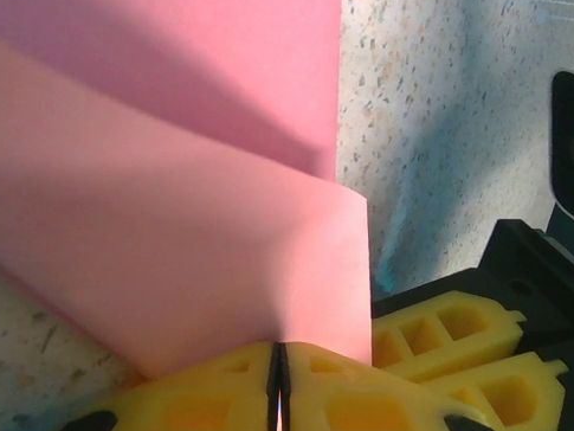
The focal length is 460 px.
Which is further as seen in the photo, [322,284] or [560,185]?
[560,185]

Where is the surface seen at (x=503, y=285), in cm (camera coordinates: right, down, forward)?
(6.0, 1.9, 12.9)

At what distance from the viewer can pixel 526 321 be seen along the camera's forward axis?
11.9 centimetres

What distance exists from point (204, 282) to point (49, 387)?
25mm

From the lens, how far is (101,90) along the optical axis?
0.051 m

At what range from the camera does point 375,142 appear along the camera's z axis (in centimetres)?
11.7

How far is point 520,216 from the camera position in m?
0.344

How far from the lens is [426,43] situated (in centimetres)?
12.2

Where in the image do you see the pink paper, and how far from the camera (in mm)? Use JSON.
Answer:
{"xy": [131, 207], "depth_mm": 58}

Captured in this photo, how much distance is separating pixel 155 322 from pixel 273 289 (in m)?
0.023

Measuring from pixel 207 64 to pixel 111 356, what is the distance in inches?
1.79

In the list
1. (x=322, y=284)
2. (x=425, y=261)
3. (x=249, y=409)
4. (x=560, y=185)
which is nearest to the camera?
(x=249, y=409)

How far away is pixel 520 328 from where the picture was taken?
4.61 inches

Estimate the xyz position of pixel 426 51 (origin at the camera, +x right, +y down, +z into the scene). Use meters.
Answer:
(0.038, -0.045, 0.124)

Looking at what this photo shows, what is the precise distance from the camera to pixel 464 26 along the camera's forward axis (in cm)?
14.0

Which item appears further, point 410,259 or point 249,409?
point 410,259

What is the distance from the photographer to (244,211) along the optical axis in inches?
2.89

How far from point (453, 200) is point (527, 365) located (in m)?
0.094
